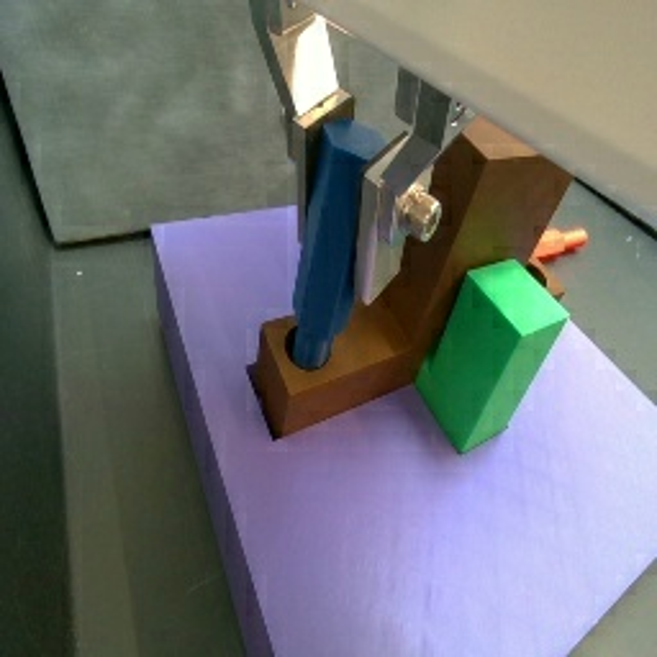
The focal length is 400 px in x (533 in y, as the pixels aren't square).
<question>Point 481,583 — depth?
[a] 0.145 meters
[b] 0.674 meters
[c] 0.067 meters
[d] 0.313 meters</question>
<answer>a</answer>
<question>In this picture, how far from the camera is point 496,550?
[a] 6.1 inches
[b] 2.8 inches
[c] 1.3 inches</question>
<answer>a</answer>
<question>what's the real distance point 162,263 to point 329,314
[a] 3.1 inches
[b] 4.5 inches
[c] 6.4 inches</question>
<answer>b</answer>
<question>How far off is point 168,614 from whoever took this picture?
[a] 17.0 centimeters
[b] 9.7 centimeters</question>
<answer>a</answer>
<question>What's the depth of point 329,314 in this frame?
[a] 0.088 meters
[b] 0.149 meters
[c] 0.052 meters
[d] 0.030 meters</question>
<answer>b</answer>
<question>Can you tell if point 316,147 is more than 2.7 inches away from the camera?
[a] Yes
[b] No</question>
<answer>a</answer>
